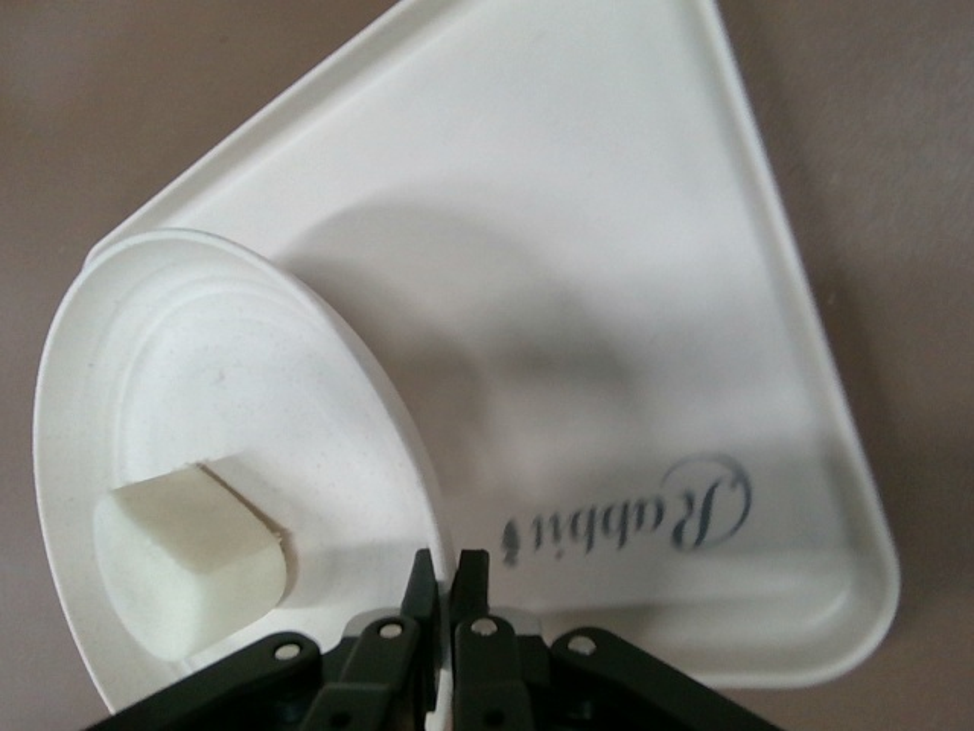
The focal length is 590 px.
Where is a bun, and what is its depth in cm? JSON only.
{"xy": [189, 552], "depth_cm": 17.4}
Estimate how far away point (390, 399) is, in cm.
15.9
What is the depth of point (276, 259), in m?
0.237
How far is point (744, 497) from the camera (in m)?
0.169
